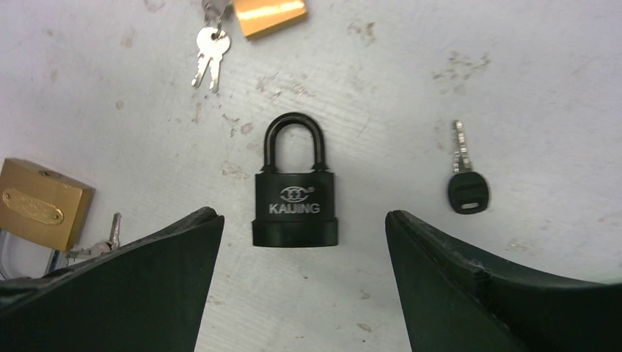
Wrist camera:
**Question:** If you nudge a selection box from the black padlock @ 294,223 to the brass padlock @ 46,198 on this image using arrow keys, do you press right or left?
A: right B: left
**Answer:** B

**Question:** A point one quarter of the way from the black padlock @ 294,223 toward the brass padlock @ 46,198 lies on which side of the black padlock @ 294,223, right or left?
A: left B: right
**Answer:** A

**Question:** If you had to point to where the small key @ 467,190 isn't, would you point right or left of centre?
A: left B: right
**Answer:** A

**Question:** If the small key @ 467,190 is the target, which direction of camera turn would correct the aim, right or left?
A: left B: right
**Answer:** B

